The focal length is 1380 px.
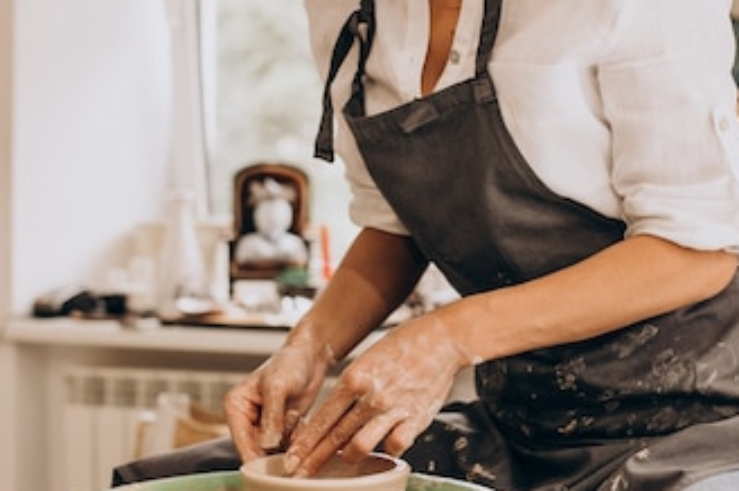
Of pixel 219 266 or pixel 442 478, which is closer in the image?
pixel 442 478

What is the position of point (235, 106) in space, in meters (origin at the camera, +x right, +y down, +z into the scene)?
(-0.36, -0.37, 3.71)

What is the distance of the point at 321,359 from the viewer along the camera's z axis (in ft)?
5.39

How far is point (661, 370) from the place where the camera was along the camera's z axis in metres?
1.48

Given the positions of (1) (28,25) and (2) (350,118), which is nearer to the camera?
(2) (350,118)

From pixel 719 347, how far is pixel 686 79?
0.29m

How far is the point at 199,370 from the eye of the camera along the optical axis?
3.22 metres

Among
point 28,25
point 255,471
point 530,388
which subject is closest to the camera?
point 255,471

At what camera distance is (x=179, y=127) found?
3.69m

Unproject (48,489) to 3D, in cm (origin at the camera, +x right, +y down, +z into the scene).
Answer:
(-77, 59, 340)

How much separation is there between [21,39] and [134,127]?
18.7 inches

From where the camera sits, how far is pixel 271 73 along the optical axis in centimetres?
364

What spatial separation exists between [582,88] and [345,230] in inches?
82.4

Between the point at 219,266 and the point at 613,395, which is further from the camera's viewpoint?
the point at 219,266

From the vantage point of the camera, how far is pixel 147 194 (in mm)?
3697

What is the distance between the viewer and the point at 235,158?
3704mm

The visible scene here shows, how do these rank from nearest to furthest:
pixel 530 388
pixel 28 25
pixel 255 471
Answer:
1. pixel 255 471
2. pixel 530 388
3. pixel 28 25

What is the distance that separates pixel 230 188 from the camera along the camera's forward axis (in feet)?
12.2

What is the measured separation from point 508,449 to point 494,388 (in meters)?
0.08

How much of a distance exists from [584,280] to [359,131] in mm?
343

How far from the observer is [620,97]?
1.43m

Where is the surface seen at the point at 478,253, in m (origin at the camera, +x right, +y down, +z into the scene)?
(0.12, 0.01, 1.57)

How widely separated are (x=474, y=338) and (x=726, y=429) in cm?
28
